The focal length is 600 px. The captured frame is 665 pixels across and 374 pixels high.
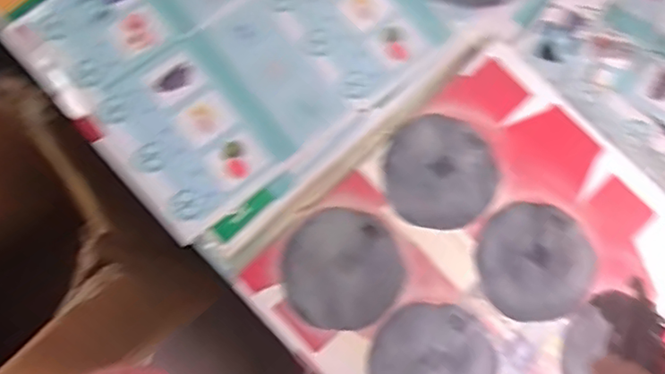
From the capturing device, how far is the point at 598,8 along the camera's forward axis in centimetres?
78.3

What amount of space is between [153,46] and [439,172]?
422 millimetres

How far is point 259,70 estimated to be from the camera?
2.757 ft

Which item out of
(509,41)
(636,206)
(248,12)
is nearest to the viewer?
(636,206)

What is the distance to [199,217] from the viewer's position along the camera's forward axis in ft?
2.62

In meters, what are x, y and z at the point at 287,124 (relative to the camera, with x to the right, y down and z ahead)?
(-0.052, -0.080, 0.812)

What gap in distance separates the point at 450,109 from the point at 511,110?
0.08 m

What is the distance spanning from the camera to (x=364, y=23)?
839 millimetres

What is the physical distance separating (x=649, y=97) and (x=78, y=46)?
30.38 inches

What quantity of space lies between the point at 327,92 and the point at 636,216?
0.43 m

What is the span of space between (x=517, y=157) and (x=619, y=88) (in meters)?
0.18

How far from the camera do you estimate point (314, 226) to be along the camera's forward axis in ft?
2.53

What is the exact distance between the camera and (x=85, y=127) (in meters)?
0.88

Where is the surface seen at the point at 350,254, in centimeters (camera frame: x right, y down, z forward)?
(2.6, 8.4, 74.4)

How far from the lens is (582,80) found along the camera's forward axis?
756 mm

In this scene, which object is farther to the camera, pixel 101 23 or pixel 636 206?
pixel 101 23

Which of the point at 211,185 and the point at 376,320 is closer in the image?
the point at 376,320

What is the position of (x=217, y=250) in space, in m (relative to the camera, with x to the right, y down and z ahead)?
(-0.136, 0.082, 0.796)

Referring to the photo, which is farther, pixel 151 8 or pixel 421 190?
pixel 151 8

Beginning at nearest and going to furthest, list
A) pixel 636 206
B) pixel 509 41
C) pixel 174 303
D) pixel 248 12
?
pixel 636 206 < pixel 509 41 < pixel 248 12 < pixel 174 303

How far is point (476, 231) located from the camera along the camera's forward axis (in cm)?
72.7

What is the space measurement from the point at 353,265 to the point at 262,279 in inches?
4.49

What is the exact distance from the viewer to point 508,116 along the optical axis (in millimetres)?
755
